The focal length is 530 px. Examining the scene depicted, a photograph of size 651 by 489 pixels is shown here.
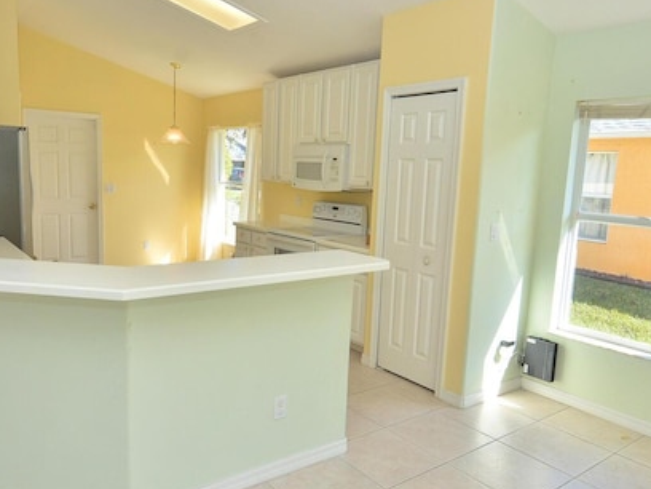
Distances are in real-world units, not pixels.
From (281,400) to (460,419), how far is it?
1318 millimetres

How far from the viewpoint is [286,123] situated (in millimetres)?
5016

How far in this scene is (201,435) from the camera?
2216mm

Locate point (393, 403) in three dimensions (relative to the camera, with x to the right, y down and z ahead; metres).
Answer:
(0.42, 1.00, 3.38)

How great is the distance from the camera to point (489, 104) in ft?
10.3

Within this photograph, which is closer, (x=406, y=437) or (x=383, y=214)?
(x=406, y=437)

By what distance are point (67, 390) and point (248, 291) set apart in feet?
2.61

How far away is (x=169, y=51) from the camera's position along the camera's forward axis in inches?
205

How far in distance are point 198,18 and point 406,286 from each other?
265 cm

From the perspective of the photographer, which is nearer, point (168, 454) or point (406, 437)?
point (168, 454)

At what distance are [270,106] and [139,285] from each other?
3.76 metres

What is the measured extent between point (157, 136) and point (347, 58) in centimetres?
303

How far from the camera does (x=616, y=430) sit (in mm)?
3293

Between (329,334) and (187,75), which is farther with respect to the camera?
(187,75)

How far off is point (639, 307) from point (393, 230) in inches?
61.1

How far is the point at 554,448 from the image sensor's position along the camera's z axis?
3.02 metres

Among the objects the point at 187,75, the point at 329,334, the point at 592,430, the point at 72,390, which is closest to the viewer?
the point at 72,390

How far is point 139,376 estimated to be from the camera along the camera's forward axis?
199 cm

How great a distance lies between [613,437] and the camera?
321cm

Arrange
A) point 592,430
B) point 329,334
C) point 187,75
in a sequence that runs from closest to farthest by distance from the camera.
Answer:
1. point 329,334
2. point 592,430
3. point 187,75

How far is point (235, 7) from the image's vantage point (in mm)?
3878

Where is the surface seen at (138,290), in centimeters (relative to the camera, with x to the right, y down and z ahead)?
(-62, 15, 173)

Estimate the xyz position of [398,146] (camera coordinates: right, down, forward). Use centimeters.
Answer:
(48, -66, 368)
